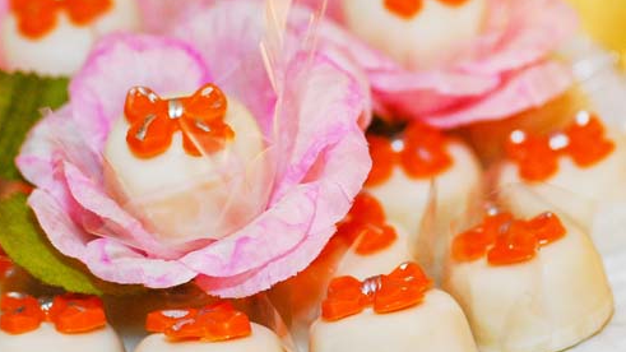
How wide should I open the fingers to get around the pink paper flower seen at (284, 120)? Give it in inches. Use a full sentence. For the pink paper flower seen at (284, 120), the width is 2.6 inches.
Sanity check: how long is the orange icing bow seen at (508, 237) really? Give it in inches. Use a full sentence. Physically, the orange icing bow seen at (508, 237) is about 0.8 inches in length.
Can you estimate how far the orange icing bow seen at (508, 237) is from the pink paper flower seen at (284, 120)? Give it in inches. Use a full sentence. From the pink paper flower seen at (284, 120) to the orange icing bow seen at (508, 237) it is 1.8 inches.
